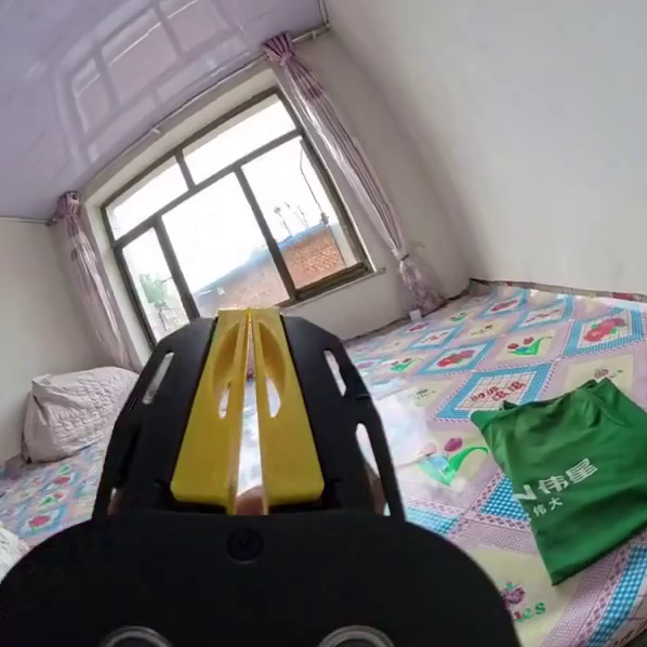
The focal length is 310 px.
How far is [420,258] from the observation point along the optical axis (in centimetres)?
223.0

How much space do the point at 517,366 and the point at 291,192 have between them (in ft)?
7.19

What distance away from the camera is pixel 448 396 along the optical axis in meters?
0.95

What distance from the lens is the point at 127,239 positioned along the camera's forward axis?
267.9 cm

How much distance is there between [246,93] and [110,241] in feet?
6.84

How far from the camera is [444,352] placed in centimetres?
135.0

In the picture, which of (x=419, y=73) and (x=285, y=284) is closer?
(x=419, y=73)

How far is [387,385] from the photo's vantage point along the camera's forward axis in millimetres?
1267

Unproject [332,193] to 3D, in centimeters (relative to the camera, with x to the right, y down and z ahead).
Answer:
(10.4, -105.3, 238.4)

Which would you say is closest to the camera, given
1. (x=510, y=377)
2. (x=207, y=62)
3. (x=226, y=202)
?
(x=510, y=377)

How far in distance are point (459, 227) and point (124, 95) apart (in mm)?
2781

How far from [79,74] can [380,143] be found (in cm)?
229.5

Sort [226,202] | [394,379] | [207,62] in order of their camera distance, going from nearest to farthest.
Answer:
1. [394,379]
2. [207,62]
3. [226,202]

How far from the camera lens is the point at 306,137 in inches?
91.89

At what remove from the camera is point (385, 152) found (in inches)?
83.58

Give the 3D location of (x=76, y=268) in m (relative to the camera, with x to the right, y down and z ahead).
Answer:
(-2.526, -0.576, 2.441)

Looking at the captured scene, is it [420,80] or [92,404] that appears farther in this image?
[92,404]

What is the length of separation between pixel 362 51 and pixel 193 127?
1668 millimetres

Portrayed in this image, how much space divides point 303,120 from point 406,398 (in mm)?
2239

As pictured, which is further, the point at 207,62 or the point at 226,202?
the point at 226,202

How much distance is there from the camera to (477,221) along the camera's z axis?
1753 mm

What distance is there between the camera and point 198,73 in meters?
1.87

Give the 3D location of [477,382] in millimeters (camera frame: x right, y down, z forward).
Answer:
(507, 187, 942)
